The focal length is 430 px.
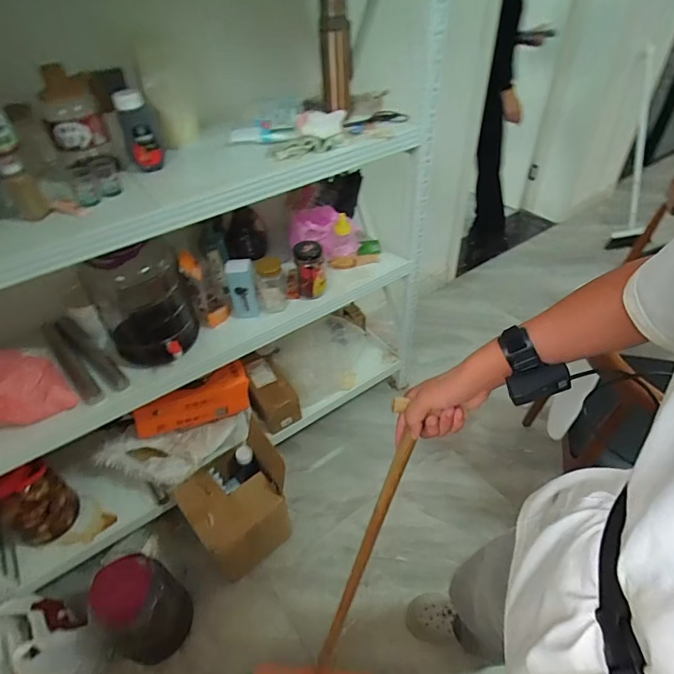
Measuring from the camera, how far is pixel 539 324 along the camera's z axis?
0.525 m

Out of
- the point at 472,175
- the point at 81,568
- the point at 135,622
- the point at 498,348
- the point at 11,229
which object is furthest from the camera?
the point at 472,175

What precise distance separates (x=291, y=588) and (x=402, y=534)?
38.5 cm

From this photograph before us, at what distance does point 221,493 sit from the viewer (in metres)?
1.252

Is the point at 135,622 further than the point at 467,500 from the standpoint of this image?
No

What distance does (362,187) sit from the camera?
1430 millimetres

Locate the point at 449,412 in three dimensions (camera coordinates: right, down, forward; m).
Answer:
(0.150, 0.101, 0.578)

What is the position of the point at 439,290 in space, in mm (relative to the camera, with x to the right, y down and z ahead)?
(571, -259, 2417)

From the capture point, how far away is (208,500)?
125.9 cm

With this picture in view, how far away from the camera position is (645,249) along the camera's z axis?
1874mm

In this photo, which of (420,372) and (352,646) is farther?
(420,372)

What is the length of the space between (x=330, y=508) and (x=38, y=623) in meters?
0.852

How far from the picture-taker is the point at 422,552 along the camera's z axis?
138.9cm

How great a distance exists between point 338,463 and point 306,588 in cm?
46.2

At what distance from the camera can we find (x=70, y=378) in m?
1.060

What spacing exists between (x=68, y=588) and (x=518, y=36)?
308.4cm

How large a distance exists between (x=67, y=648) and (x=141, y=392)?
26.89 inches

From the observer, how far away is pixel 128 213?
821 millimetres

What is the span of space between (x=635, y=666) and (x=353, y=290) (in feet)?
3.629

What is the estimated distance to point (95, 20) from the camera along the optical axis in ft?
2.427

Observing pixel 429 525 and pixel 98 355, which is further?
pixel 429 525

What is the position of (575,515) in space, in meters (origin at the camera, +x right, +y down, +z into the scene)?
(0.251, 0.188, 0.456)

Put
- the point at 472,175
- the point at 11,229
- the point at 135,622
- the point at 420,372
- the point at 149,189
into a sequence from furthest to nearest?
the point at 472,175 > the point at 420,372 > the point at 135,622 > the point at 149,189 > the point at 11,229
